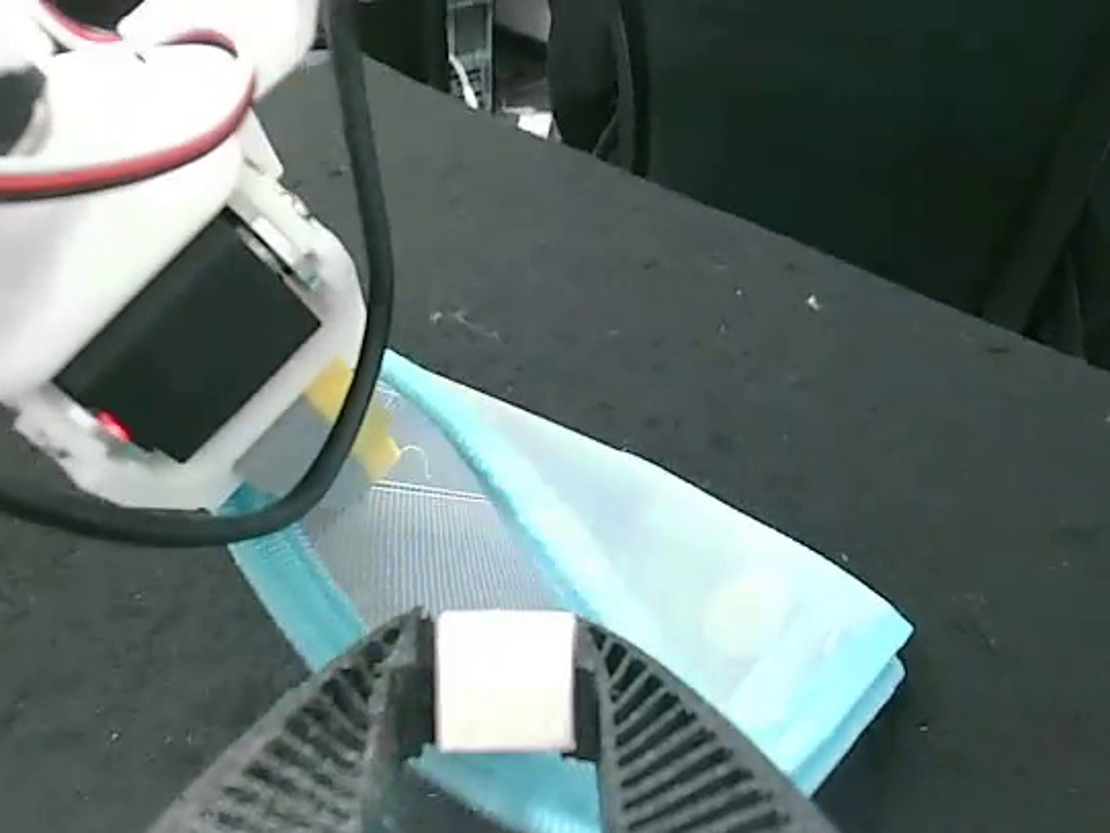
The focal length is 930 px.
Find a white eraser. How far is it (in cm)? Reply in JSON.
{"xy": [504, 682], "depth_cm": 12.5}
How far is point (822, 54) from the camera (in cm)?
60.5
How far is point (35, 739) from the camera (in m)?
0.27
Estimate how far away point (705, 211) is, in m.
0.48
